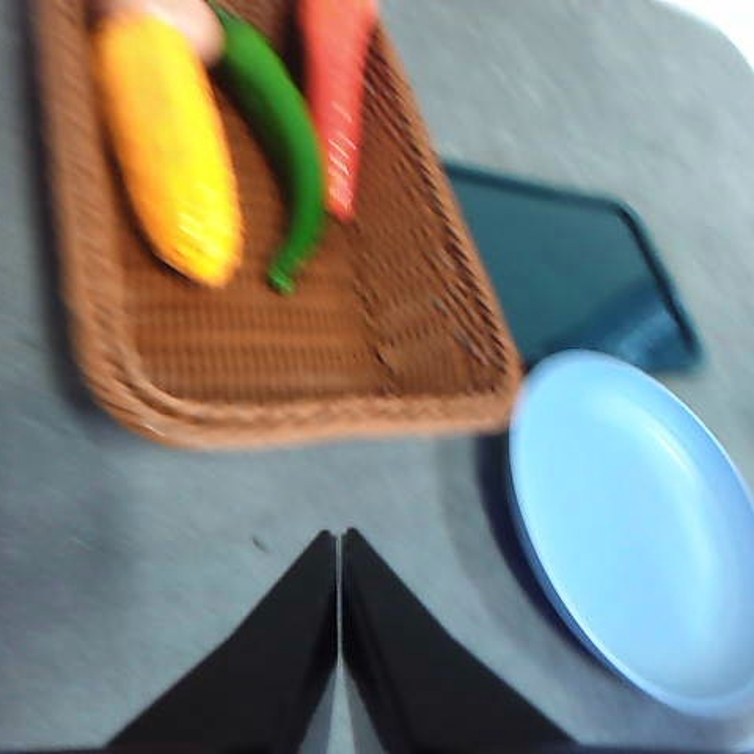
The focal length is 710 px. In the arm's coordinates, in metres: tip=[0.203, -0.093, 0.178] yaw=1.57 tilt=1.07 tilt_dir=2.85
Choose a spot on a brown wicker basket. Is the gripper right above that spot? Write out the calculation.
Brown wicker basket: at (297, 355)
Where the gripper would land: (122, 727)
Gap right in the picture ≈ 0.050 m
Gap up in the picture ≈ 0.162 m
Picture right, in the arm's axes = (cos(yaw), sin(yaw)) = (cos(1.57), sin(1.57)) = (0.001, 1.000)
Picture up, in the arm's axes = (-sin(yaw), cos(yaw)) = (-1.000, 0.001)
Move = gap right * picture right + gap up * picture up = 0.050 * (0.001, 1.000) + 0.162 * (-1.000, 0.001) = (-0.162, 0.050) m
New position = tip + move = (0.203, -0.093) + (-0.162, 0.050) = (0.041, -0.043) m
Distance to move = sqrt((-0.162)^2 + 0.050^2) = 0.170 m
Lined up (within 0.02 m)? 0.170 >= 0.02, so no
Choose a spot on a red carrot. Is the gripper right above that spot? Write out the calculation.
Red carrot: at (336, 95)
Where the gripper would land: (122, 727)
Gap right in the picture ≈ 0.046 m
Gap up in the picture ≈ 0.305 m
Picture right, in the arm's axes = (cos(yaw), sin(yaw)) = (cos(1.57), sin(1.57)) = (0.001, 1.000)
Picture up, in the arm's axes = (-sin(yaw), cos(yaw)) = (-1.000, 0.001)
Move = gap right * picture right + gap up * picture up = 0.046 * (0.001, 1.000) + 0.305 * (-1.000, 0.001) = (-0.305, 0.046) m
New position = tip + move = (0.203, -0.093) + (-0.305, 0.046) = (-0.102, -0.047) m
Distance to move = sqrt((-0.305)^2 + 0.046^2) = 0.308 m
Lined up (within 0.02 m)? 0.308 >= 0.02, so no
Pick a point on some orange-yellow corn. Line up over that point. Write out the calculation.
Orange-yellow corn: at (167, 143)
Where the gripper would land: (122, 727)
Gap right in the picture ≈ -0.035 m (measured in the arm's xy plane; from this camera angle, the point appears right of the landing spot)
Gap up in the picture ≈ 0.211 m
Picture right, in the arm's axes = (cos(yaw), sin(yaw)) = (cos(1.57), sin(1.57)) = (0.001, 1.000)
Picture up, in the arm's axes = (-sin(yaw), cos(yaw)) = (-1.000, 0.001)
Move = gap right * picture right + gap up * picture up = -0.035 * (0.001, 1.000) + 0.211 * (-1.000, 0.001) = (-0.211, -0.035) m
New position = tip + move = (0.203, -0.093) + (-0.211, -0.035) = (-0.008, -0.128) m
Distance to move = sqrt((-0.211)^2 + (-0.035)^2) = 0.214 m
Lined up before the move (within 0.02 m)? 0.214 >= 0.02, so no
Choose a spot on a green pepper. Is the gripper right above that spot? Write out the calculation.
Green pepper: at (280, 150)
Where the gripper would land: (122, 727)
Gap right in the picture ≈ 0.024 m
Gap up in the picture ≈ 0.273 m
Picture right, in the arm's axes = (cos(yaw), sin(yaw)) = (cos(1.57), sin(1.57)) = (0.001, 1.000)
Picture up, in the arm's axes = (-sin(yaw), cos(yaw)) = (-1.000, 0.001)
Move = gap right * picture right + gap up * picture up = 0.024 * (0.001, 1.000) + 0.273 * (-1.000, 0.001) = (-0.273, 0.024) m
New position = tip + move = (0.203, -0.093) + (-0.273, 0.024) = (-0.070, -0.069) m
Distance to move = sqrt((-0.273)^2 + 0.024^2) = 0.274 m
Lined up (within 0.02 m)? 0.274 >= 0.02, so no
